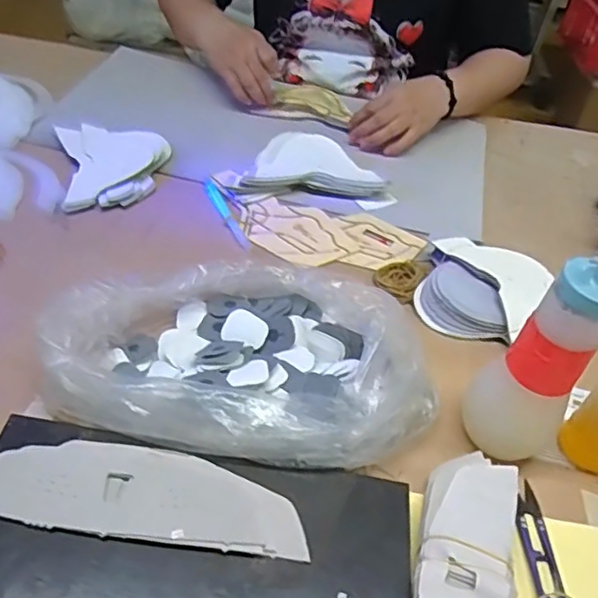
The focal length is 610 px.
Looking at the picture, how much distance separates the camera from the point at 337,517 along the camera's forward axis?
412 millimetres

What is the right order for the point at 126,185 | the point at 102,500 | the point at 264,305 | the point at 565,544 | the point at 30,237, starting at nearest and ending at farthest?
the point at 102,500
the point at 565,544
the point at 264,305
the point at 30,237
the point at 126,185

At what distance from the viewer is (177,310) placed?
1.856ft

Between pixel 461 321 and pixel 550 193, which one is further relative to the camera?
pixel 550 193

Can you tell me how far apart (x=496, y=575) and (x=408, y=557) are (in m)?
0.06

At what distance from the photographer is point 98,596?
0.36 meters

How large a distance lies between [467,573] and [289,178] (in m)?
0.48

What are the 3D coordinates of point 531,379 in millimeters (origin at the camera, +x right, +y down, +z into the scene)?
(162, 57, 427)

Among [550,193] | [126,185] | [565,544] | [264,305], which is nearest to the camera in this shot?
[565,544]

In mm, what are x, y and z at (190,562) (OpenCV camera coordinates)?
(-69, 169, 380)

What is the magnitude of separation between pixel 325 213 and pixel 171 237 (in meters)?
0.18

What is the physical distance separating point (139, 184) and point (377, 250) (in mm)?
282

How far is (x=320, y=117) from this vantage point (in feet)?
2.81

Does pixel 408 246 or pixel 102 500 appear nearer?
pixel 102 500

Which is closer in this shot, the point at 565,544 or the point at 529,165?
the point at 565,544

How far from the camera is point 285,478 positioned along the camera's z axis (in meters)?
0.43

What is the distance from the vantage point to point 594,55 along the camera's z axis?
210.6cm

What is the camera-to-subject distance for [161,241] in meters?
0.66

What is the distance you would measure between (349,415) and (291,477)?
0.06 m

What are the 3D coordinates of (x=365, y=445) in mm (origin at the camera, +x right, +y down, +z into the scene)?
(49, 107, 442)

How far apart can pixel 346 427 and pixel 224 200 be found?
359 millimetres

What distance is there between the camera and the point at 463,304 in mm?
587

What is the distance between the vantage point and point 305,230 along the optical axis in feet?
2.24
